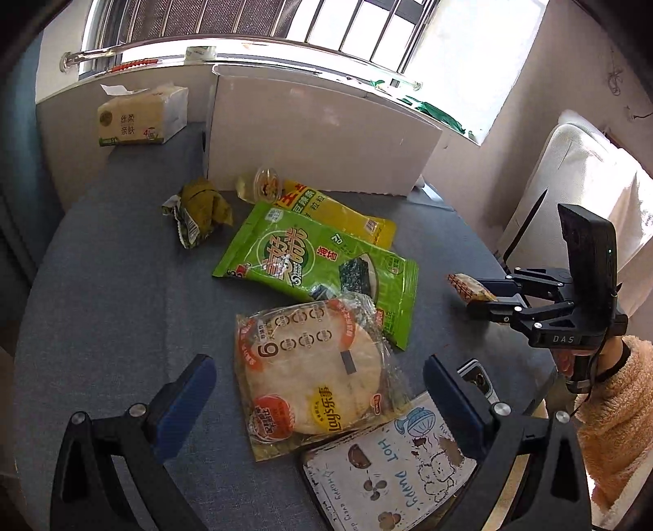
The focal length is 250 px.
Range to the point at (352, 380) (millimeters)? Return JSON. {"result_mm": 120}
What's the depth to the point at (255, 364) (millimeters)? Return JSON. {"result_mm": 120}
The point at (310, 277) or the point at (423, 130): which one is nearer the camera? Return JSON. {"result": "point at (310, 277)"}
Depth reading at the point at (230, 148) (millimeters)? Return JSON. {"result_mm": 195}
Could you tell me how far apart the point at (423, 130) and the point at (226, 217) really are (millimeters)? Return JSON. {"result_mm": 253}
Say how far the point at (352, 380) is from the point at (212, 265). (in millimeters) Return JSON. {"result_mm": 123}
